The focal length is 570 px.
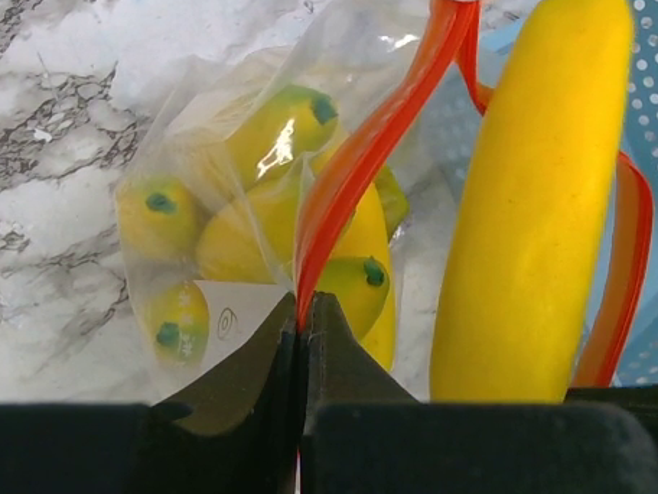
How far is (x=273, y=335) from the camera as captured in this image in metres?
0.110

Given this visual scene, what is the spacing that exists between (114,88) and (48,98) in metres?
0.035

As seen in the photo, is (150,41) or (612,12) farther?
(150,41)

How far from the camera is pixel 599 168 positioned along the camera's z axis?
0.134m

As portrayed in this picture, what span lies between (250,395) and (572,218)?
90 millimetres

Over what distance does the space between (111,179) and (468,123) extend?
0.224 meters

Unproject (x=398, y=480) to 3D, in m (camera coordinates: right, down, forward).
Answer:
(0.004, 0.013, 0.031)

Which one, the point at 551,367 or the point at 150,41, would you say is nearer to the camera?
the point at 551,367

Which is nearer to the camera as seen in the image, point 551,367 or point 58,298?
point 551,367

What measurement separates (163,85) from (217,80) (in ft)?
0.107

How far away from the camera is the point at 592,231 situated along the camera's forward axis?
13.5cm

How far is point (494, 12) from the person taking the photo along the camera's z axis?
0.433 m

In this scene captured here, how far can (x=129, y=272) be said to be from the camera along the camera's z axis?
12.26 inches

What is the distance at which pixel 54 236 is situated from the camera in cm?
30.3

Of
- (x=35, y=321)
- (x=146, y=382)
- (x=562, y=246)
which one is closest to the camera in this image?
(x=562, y=246)

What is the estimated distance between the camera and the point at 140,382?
0.319 metres

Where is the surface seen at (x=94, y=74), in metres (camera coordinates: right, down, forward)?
(-0.131, -0.096, 0.314)

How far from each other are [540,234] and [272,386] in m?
0.078

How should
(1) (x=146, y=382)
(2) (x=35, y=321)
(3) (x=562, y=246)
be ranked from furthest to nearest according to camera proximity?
(1) (x=146, y=382) → (2) (x=35, y=321) → (3) (x=562, y=246)

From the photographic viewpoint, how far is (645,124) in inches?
18.29

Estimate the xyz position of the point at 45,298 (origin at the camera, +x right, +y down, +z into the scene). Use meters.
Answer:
(-0.150, 0.027, 0.300)

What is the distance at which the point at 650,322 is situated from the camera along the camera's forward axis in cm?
48.3

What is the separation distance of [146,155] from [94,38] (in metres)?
0.073
